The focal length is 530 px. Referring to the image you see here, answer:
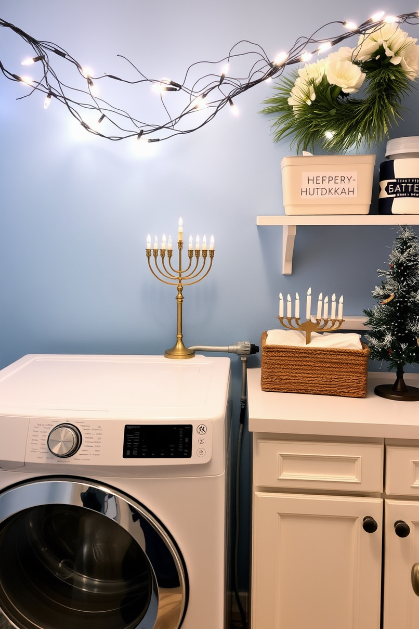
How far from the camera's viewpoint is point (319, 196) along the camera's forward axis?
5.39 ft

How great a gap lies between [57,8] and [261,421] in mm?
1579

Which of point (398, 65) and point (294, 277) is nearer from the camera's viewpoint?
point (398, 65)

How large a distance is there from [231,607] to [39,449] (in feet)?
3.60

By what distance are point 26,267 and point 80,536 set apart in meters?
1.00

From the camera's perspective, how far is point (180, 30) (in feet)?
5.97

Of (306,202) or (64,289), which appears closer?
(306,202)

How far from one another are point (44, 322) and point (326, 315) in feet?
3.37

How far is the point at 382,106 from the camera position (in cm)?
166

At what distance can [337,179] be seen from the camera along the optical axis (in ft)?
5.34

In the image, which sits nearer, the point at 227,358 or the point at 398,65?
the point at 398,65

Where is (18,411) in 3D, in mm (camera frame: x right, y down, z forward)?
(-470, 239, 1311)

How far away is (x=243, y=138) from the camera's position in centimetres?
186

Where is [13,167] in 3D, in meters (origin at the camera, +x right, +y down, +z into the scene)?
(-0.72, -0.54, 1.91)

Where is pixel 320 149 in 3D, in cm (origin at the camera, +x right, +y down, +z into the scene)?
(38, -57, 183)

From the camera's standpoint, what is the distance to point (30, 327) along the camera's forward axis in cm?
199

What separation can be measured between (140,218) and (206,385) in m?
0.71

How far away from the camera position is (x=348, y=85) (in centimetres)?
157

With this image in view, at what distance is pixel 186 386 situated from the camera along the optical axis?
152 centimetres

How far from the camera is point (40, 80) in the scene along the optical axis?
185 cm

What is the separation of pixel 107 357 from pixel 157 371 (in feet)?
0.78
